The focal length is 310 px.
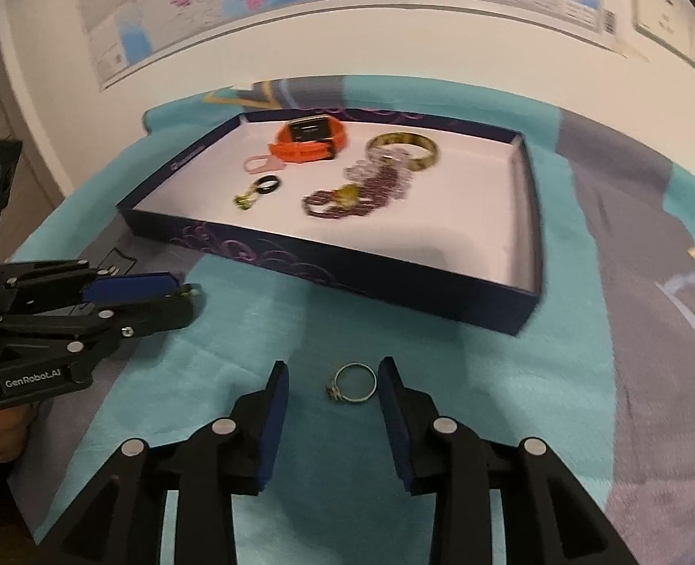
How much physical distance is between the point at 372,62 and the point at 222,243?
29.2cm

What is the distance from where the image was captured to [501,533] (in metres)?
0.075

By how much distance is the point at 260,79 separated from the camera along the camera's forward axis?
35.9 centimetres

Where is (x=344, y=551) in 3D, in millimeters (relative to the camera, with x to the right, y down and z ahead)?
(0, 96, 79)

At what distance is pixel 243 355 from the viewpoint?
0.456 feet

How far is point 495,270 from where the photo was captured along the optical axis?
6.15 inches

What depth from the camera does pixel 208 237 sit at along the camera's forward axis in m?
0.172

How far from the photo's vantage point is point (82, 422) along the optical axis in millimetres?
113

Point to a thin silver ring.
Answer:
(352,383)

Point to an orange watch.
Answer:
[312,139]

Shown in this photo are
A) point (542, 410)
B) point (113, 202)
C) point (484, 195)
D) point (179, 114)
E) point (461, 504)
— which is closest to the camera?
point (461, 504)

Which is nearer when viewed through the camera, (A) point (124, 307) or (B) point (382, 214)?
(A) point (124, 307)

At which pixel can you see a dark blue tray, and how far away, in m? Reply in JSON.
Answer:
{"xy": [329, 267], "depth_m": 0.147}

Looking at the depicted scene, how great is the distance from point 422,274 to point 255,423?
85 mm

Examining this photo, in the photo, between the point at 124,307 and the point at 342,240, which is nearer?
the point at 124,307

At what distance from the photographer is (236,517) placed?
0.089 meters

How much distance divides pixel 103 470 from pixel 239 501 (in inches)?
2.53

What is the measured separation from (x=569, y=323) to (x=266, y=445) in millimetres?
151

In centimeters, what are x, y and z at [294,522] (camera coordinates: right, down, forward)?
(-1.9, 8.9, 8.8)

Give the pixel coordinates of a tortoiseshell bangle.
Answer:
(404, 152)

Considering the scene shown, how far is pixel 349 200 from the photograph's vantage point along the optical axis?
7.55 inches
